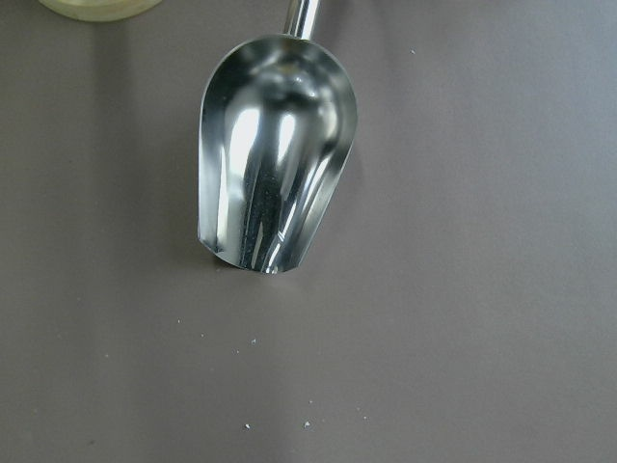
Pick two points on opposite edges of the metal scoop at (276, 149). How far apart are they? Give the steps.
Physical size ≈ 14.6 cm
Edges: (272, 273), (281, 34)
Size in the image = √((281 − 272)² + (273 − 34)²) = 239 px
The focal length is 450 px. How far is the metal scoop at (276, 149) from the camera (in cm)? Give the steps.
Distance = focal length × physical size / size in the image = 450 × 14.6 / 239 = 27.5 cm
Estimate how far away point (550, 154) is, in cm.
30.1
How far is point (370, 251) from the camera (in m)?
0.301
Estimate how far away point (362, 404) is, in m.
0.293
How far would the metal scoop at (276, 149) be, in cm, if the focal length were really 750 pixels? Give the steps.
Distance = focal length × physical size / size in the image = 750 × 14.6 / 239 = 45.8 cm
